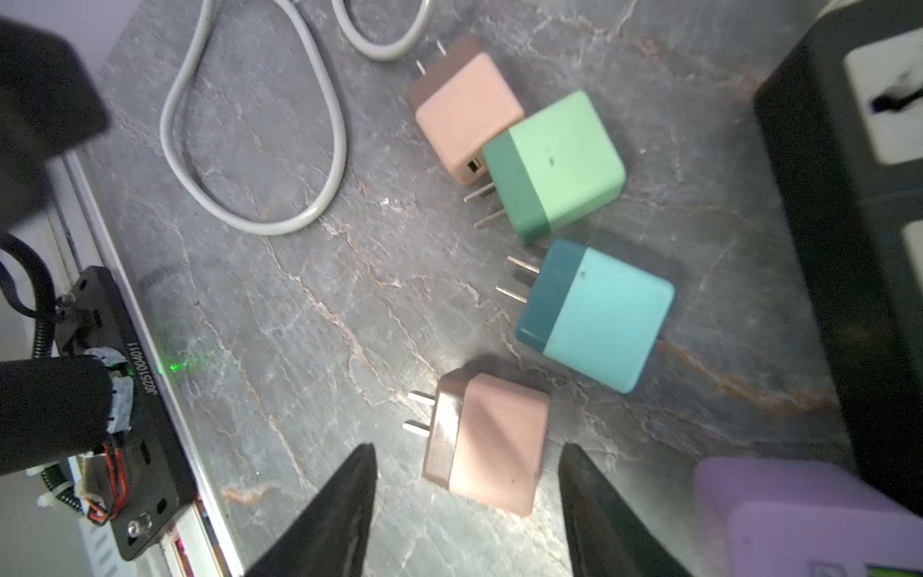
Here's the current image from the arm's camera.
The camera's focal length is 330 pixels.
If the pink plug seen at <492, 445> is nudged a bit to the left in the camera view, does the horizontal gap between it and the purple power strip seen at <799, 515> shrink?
no
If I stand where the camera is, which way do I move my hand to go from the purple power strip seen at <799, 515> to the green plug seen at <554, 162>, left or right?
left
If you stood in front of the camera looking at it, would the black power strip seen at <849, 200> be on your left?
yes
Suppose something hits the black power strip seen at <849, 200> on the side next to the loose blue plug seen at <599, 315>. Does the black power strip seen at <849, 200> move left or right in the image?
right
